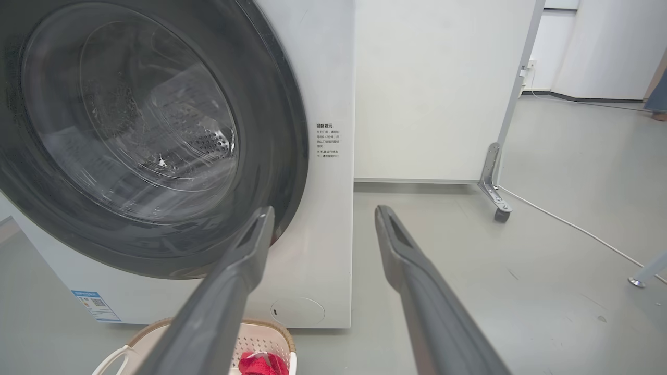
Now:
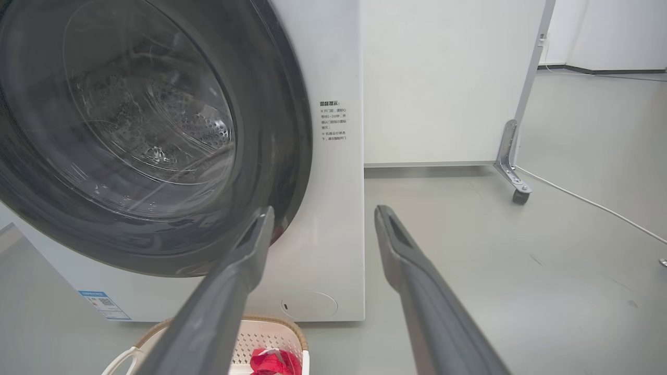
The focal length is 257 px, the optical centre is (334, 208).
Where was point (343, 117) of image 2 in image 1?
[336, 138]
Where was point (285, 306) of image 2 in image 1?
[275, 312]
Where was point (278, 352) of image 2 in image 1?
[266, 355]
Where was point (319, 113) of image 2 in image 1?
[315, 133]
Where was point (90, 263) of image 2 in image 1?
[86, 263]
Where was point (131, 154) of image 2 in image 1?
[135, 160]
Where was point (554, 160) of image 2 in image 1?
[535, 181]
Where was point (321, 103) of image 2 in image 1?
[317, 125]
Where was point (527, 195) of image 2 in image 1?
[508, 213]
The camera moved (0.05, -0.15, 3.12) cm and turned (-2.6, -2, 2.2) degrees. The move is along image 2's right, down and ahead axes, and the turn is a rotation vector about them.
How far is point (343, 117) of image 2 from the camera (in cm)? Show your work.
Same point in image 1: (336, 138)
Lens distortion: small
With the camera's turn undone = (336, 138) rotated by (2.6, 2, -2.2) degrees = (342, 125)
Disparity in y = 125 - 117 = 8 px, too small to triangulate
Depth: about 31.1 cm
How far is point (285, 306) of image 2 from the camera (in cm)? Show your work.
Same point in image 1: (275, 312)
Lens distortion: small
With the camera's turn undone = (275, 312) rotated by (2.6, 2, -2.2) degrees = (289, 300)
Disparity in y = 300 - 306 = -6 px, too small to triangulate
Depth: about 51.1 cm
